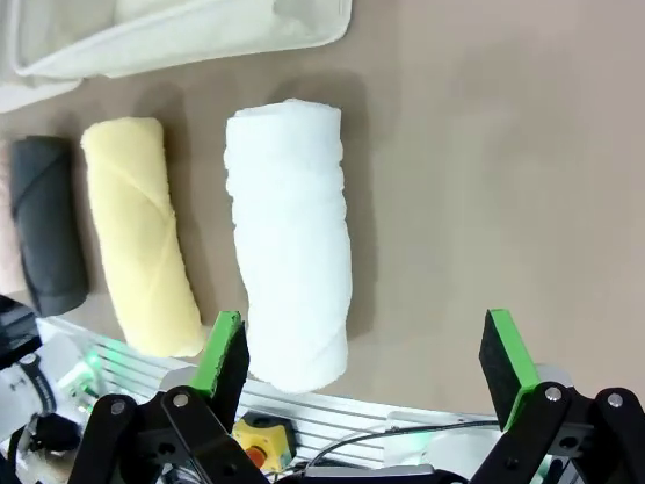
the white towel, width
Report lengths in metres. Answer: My estimate is 0.082 meters.
